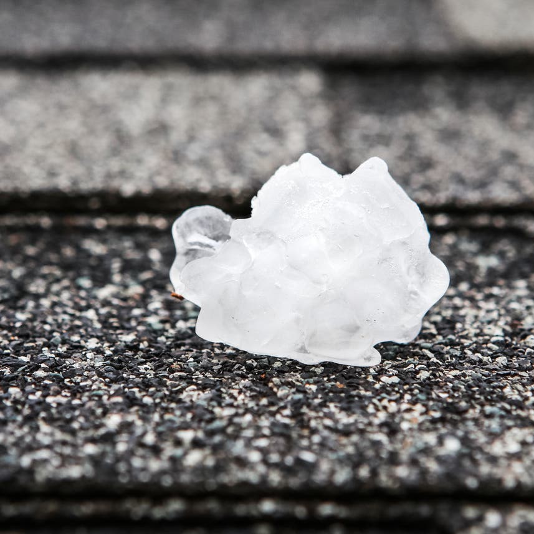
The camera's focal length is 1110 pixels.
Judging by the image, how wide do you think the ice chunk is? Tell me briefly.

It's about 49 mm across.

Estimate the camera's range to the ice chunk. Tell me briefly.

198 mm.

